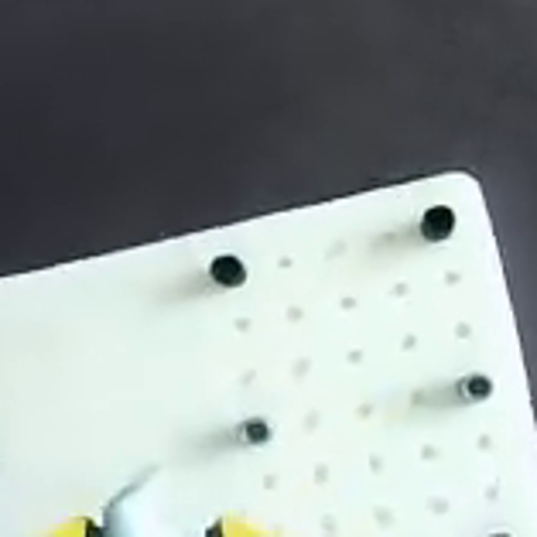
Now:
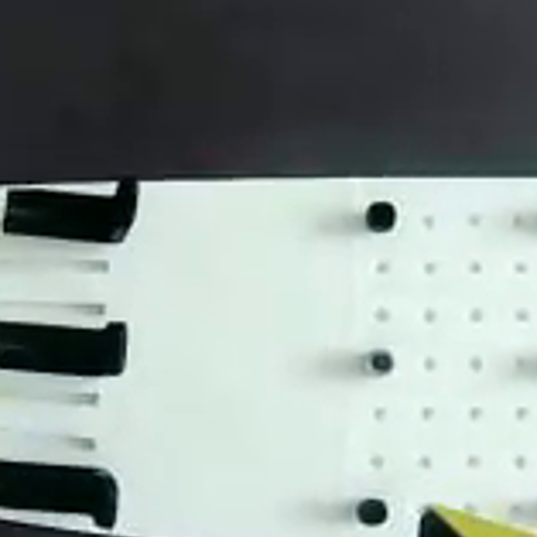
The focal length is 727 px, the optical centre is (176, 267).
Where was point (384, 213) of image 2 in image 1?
[231, 267]
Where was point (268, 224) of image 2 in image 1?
[112, 301]
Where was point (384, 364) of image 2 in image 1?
[261, 430]
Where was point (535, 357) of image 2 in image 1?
[432, 388]
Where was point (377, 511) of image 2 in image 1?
out of view
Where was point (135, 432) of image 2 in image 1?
out of view
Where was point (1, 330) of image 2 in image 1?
out of view
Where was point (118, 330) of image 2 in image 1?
out of view
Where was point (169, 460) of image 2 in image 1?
out of view
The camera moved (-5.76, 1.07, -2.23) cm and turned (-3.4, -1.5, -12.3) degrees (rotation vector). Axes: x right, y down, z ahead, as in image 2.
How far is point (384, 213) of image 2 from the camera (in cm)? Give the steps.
In image 1: (231, 267)
Lens distortion: too large to triangulate
Depth ~ 28.9 cm
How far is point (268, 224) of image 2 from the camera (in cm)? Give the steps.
In image 1: (112, 301)
Lens distortion: small
Corrected for the turn = (112, 301) rotated by (3.4, 1.5, 12.3) degrees = (130, 246)
Parallax in x = 130 - 268 = -138 px
Pixels from centre = 130 - 176 = -46 px
Depth = (focal length * move right - pixels from centre * move ahead) / parallax = (727 * (-5.76) - (-46) * (-2.23)) / (-138) = (-4187.52 - 102.58) / (-138) = -4290.1 / (-138) = 31.1 cm
